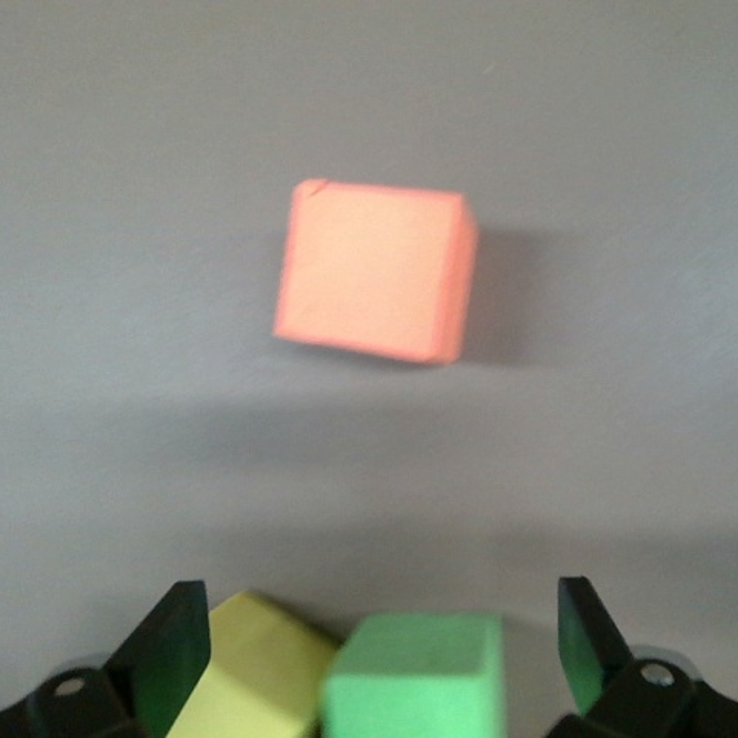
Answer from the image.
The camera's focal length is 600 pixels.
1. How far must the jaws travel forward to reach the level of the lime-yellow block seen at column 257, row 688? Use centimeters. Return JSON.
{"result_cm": 6.1}
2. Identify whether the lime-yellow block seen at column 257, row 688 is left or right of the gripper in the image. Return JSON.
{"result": "left"}
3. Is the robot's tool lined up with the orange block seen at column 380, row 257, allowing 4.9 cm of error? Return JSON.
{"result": false}
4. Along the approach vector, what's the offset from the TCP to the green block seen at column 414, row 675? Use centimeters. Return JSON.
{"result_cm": 4.4}
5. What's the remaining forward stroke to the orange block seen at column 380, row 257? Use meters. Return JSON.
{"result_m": 0.061}
